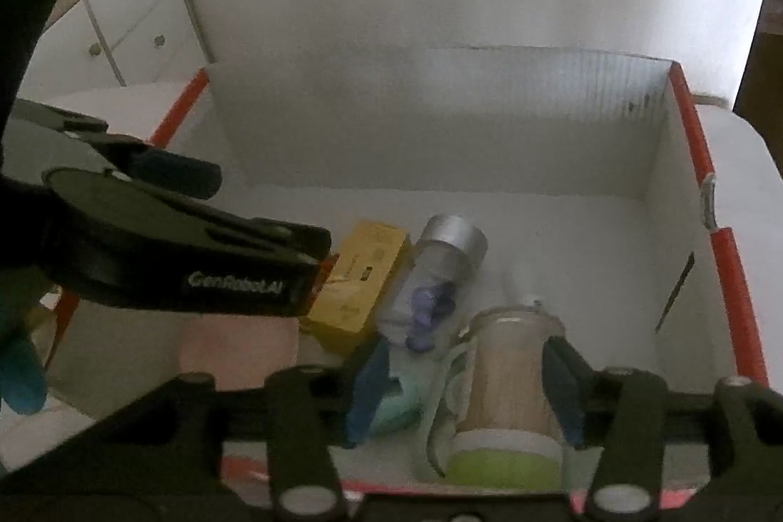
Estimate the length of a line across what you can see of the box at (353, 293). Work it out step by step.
Real size ≈ 7.6 cm
Edge pixels: (325, 348), (388, 225)
Size in the image = √((388 − 325)² + (348 − 225)²) = 138 px
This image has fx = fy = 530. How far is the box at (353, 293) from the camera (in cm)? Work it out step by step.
Depth = focal length × real size / size in the image = 530 × 7.6 / 138 = 29.2 cm
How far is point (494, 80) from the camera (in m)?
0.29
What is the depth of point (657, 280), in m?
0.29
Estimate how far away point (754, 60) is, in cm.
180.9
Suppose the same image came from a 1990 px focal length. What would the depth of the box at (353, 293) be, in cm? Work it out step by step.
Depth = focal length × real size / size in the image = 1990 × 7.6 / 138 = 109.6 cm
